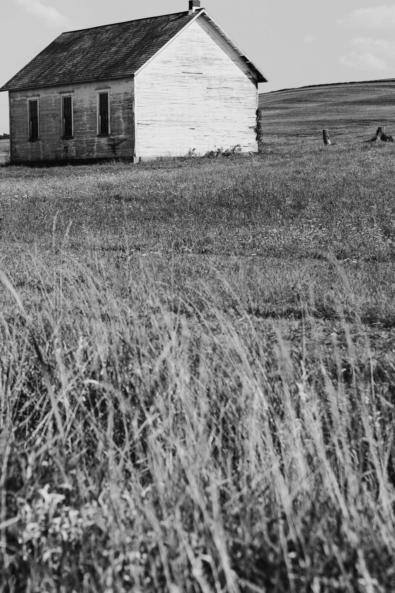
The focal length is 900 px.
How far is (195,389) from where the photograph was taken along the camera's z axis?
16.0ft

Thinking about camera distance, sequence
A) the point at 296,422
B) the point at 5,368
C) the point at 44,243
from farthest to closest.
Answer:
the point at 44,243
the point at 5,368
the point at 296,422

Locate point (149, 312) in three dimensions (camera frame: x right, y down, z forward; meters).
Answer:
(-0.32, 0.11, 5.98)

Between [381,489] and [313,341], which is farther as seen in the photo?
[313,341]

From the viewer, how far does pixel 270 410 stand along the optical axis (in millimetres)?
4749

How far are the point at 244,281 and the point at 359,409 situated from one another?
178 inches

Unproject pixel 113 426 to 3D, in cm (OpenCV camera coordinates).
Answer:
(-45, 69, 480)

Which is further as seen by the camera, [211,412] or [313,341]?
[313,341]

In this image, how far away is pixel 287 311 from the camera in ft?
25.8

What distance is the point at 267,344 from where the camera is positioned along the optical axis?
6.16m

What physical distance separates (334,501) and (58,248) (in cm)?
1088

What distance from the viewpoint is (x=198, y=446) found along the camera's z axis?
3.79 meters

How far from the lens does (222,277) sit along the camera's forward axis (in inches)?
318

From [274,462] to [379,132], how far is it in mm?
32375

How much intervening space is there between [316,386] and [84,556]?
2131mm

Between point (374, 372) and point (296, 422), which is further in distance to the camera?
point (374, 372)

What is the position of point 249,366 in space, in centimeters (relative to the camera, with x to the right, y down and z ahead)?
(26, 36, 462)

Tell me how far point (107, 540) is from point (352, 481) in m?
0.97

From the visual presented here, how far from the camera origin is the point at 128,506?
3.68 meters

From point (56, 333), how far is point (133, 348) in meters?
0.46

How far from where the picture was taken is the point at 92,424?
4.28 meters

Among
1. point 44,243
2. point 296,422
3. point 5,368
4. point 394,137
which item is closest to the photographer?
point 296,422

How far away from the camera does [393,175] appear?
21368mm
